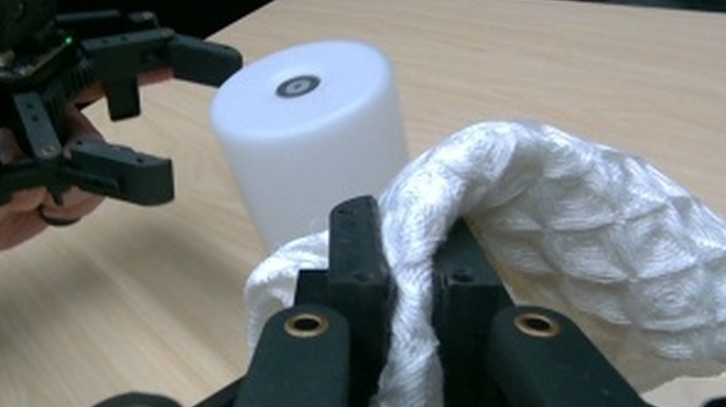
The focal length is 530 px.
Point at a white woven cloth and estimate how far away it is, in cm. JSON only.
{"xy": [611, 246], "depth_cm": 10.0}
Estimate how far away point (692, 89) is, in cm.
36.1
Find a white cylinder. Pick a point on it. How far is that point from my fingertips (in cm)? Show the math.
Where the fingertips would meet: at (384, 246), depth ≈ 11.2 cm
White cylinder: at (305, 114), depth ≈ 20.6 cm
Forward = object depth − fingertip depth = 20.6 − 11.2 = 9.4 cm
Right of the fingertips ≈ -2.3 cm
Down from the fingertips ≈ -4.4 cm
Distance = √(forward² + right² + down²) = √(9.4² + (-2.3)² + (-4.4)²) = 10.6 cm
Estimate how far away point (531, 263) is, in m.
0.116
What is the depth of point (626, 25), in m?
0.446
